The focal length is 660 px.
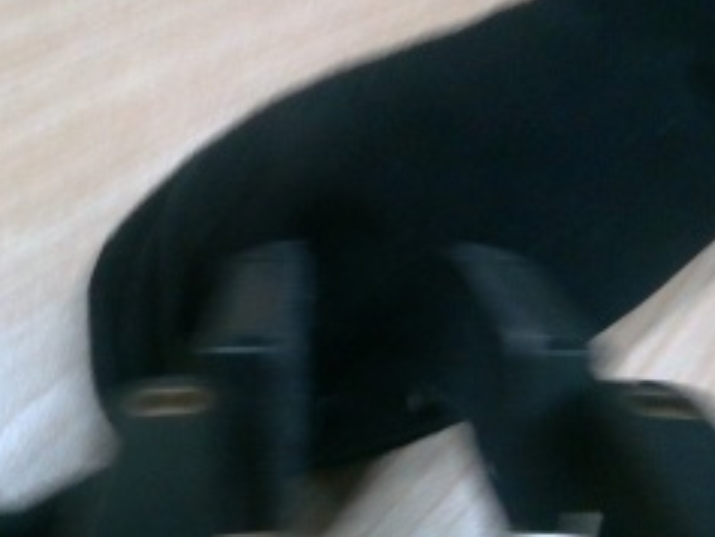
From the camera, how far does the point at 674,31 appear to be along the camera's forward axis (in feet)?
0.608

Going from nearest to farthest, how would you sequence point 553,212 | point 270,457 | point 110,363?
point 270,457 < point 110,363 < point 553,212

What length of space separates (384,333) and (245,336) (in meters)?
0.039

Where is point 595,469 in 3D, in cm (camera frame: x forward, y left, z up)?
(7.1, -2.5, -2.1)

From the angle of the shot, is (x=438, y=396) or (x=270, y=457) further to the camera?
(x=438, y=396)

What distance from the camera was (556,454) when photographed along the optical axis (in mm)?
77

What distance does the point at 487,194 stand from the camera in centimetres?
13.9

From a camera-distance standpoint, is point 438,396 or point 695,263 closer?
point 438,396

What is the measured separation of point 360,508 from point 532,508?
0.041 m

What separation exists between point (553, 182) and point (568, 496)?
85 mm

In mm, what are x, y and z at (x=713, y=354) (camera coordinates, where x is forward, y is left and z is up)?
(146, -77, -19)

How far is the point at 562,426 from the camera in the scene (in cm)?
7.7

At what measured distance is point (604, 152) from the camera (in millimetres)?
157

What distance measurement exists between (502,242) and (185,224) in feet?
0.203

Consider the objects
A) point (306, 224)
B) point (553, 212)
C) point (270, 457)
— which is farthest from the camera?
point (553, 212)

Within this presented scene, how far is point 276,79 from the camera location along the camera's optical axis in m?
0.158

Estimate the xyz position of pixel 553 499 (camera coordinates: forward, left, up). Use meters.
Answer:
(0.079, -0.023, -0.027)

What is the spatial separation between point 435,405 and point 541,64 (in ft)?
0.346

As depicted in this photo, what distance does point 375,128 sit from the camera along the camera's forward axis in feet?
0.461

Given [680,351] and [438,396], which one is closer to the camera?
[438,396]

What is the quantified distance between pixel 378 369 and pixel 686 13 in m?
0.151

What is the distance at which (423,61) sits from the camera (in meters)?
0.162

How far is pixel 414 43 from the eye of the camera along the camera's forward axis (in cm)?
17.0
